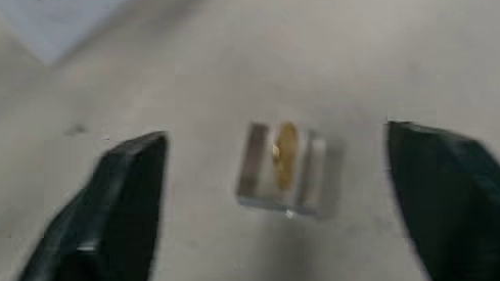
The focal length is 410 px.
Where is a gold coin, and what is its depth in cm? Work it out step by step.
Location: (284, 148)
Edges: (280, 189), (288, 122)
Size in pixels = sqrt((288 - 280)^2 + (189 - 122)^2) = 67 px
Actual size ≈ 2.5 cm
Depth = focal length * actual size / size in pixels = 410 * 2.5 / 67 = 15.3 cm
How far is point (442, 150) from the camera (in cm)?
7.8
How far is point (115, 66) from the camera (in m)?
0.195
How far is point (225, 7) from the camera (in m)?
0.205
